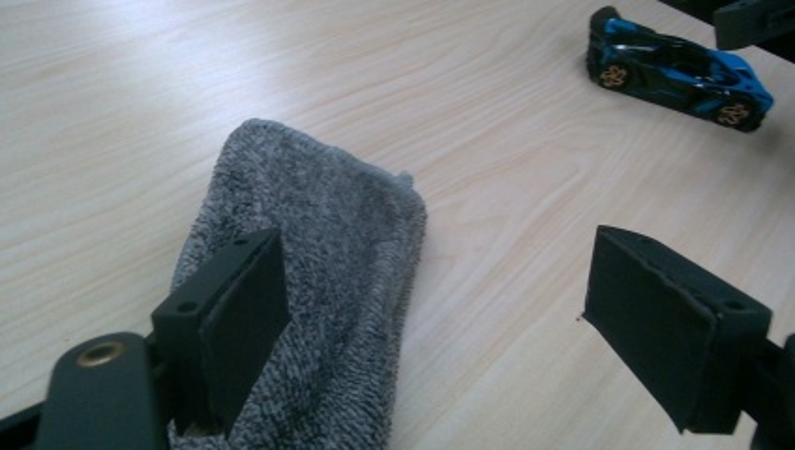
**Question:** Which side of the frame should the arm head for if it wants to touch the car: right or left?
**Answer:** Right

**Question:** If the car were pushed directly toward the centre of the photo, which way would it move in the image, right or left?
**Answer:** Left

